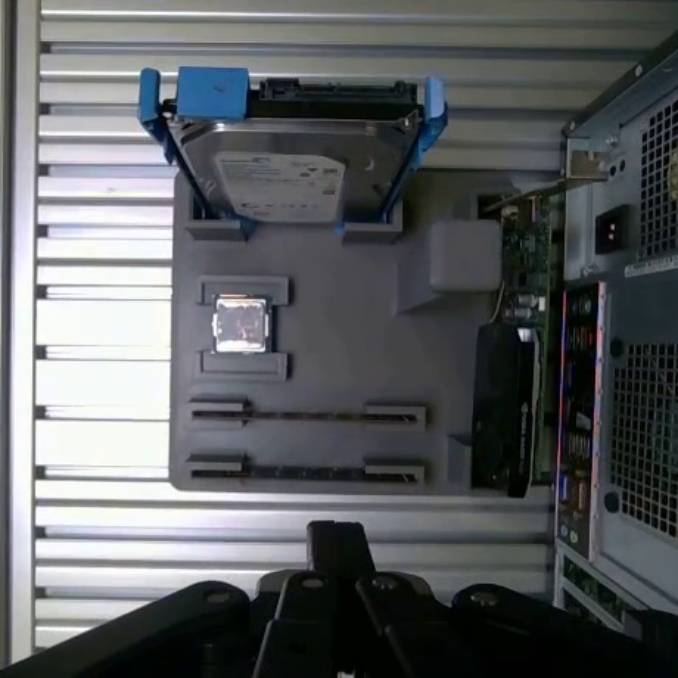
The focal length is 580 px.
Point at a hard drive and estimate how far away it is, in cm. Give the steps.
Location: (286, 162)
Edges: (158, 141), (423, 153)
Size in the image = √((423 − 158)² + (153 − 141)²) = 265 px
True size ≈ 11.2 cm
Depth = focal length × true size / size in the image = 580 × 11.2 / 265 = 24.5 cm
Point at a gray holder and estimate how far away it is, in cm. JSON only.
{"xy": [339, 339], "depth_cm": 36.8}
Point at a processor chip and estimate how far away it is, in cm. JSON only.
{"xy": [240, 324], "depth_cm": 35.7}
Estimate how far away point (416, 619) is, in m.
0.102
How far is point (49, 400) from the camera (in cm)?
37.9
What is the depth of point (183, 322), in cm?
36.7
